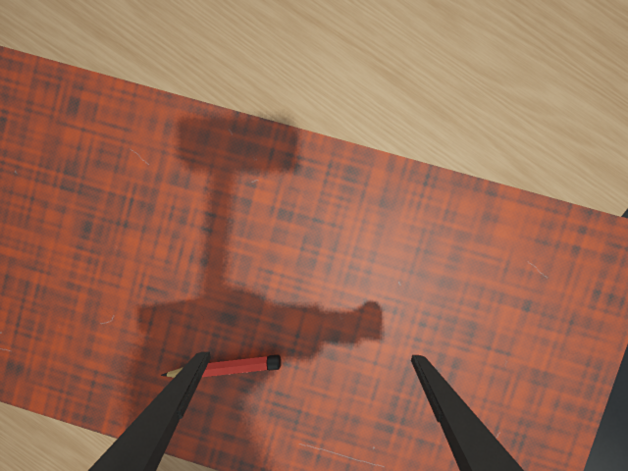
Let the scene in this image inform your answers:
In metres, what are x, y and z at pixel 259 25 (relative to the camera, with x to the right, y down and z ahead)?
(-0.038, -0.149, 0.176)

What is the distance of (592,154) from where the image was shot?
0.170 metres

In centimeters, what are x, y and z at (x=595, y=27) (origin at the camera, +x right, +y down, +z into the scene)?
(18.9, -14.0, 16.8)

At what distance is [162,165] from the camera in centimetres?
18.1

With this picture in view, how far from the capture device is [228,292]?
18.3cm

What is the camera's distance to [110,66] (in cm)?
18.1

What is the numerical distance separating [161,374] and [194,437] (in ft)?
0.176

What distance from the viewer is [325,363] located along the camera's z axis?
0.182 m

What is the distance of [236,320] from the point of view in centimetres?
18.3

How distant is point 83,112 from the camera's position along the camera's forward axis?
0.182 meters

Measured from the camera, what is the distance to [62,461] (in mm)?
193

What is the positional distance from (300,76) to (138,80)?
0.118 meters

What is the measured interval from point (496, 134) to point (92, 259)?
30.5cm

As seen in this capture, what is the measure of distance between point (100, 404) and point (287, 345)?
15.1 centimetres
